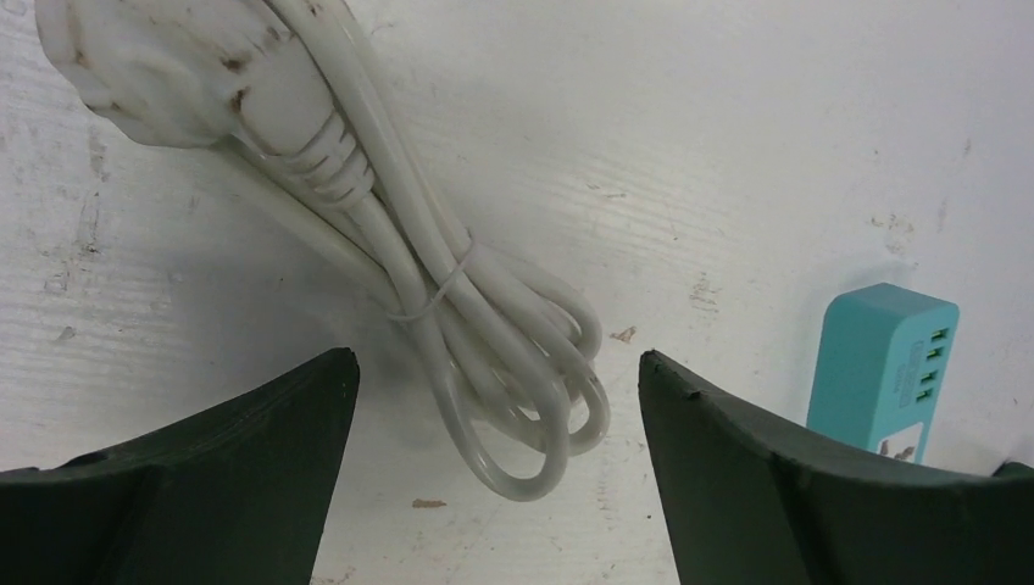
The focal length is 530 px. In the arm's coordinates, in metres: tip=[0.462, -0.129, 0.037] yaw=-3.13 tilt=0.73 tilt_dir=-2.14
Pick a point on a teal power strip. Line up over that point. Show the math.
Teal power strip: pixel (888, 326)
Where the gripper would land: (496, 359)
Error right in the image ≈ 0.180 m
Error up in the image ≈ -0.015 m (measured parallel to the ground, though from here the point appears above the landing spot)
Image right, in the arm's axes = (cos(yaw), sin(yaw)) = (cos(-3.13), sin(-3.13)) = (-1.000, -0.012)
Image up, in the arm's axes = (-sin(yaw), cos(yaw)) = (0.012, -1.000)
Move = error right · image right + error up · image up = 0.180 · (-1.000, -0.012) + (-0.015) · (0.012, -1.000) = (-0.180, 0.013) m
New position = tip + move = (0.462, -0.129) + (-0.180, 0.013) = (0.282, -0.116) m
Length of the move = √((-0.180)² + 0.013²) = 0.180 m
Lined up already (within 0.02 m)? 0.180 ≥ 0.02, so no
